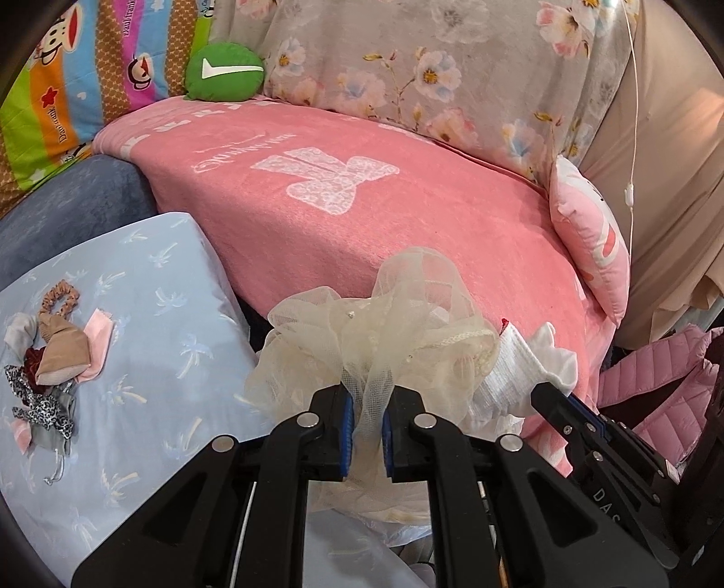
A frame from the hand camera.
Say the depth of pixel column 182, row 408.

about 7.8 inches

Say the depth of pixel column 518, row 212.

about 22.5 inches

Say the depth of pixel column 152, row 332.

about 9.2 inches

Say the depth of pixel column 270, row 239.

about 15.6 inches

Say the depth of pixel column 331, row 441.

about 2.9 inches

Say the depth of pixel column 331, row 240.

about 14.3 inches

